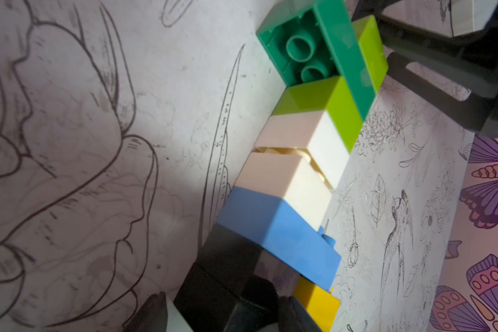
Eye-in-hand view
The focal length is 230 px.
What's the vertical misalignment between the gripper heading and the black leg located at 225,297, seen in the wrist cam (inches)?
=> 0.4 in up
